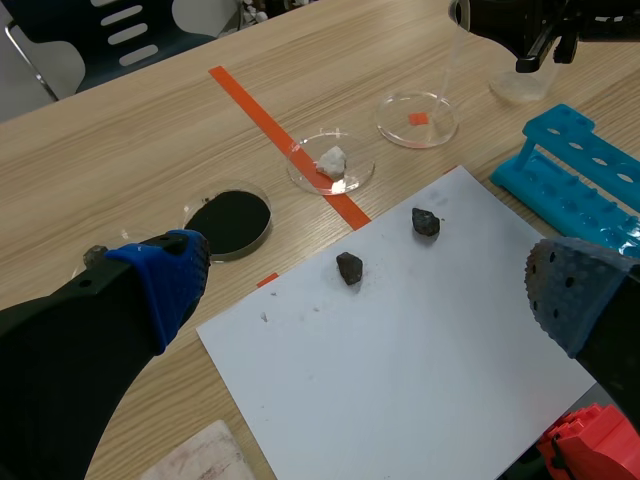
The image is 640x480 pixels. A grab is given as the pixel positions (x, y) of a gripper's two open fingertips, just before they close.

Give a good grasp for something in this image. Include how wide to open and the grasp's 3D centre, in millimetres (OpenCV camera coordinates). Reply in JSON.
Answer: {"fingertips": [[324, 269], [374, 271]], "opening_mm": 44, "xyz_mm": [22, 20, 340]}

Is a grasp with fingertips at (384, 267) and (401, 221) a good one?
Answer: No

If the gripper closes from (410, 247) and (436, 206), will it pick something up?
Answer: Yes

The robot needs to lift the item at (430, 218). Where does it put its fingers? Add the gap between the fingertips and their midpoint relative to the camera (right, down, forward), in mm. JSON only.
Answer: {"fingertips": [[414, 242], [431, 209]], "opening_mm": 43, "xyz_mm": [92, -20, 363]}

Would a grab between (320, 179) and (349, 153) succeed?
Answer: Yes

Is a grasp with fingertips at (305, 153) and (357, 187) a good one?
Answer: Yes

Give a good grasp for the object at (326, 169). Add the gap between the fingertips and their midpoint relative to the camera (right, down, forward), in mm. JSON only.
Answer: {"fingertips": [[316, 153], [353, 179]], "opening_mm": 54, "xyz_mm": [12, -84, 409]}

